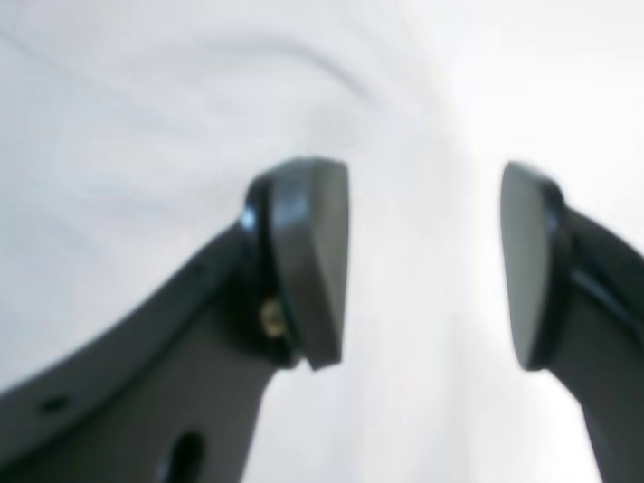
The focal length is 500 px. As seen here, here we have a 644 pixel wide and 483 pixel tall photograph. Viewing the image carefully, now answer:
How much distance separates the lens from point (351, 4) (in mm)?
201

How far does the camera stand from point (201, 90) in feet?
0.692

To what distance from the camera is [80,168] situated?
21.7cm

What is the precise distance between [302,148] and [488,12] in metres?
0.095

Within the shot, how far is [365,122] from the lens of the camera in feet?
0.660

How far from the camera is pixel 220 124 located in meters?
0.210

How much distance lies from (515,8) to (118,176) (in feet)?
0.569

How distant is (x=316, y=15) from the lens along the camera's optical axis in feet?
0.667

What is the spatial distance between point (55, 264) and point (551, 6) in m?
0.224

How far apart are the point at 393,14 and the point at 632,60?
101 millimetres

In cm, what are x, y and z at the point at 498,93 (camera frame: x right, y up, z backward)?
(7.2, 6.1, -19.2)

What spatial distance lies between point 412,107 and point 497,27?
0.157 ft

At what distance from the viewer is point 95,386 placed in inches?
2.51

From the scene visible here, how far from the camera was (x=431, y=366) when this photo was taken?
196 mm

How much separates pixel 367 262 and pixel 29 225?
0.133m

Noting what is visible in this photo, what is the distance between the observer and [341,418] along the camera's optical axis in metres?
0.201

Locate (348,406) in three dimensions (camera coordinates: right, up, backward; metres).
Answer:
(0.012, -0.066, -0.201)

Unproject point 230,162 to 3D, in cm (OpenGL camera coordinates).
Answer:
(-3.5, 3.2, -20.9)
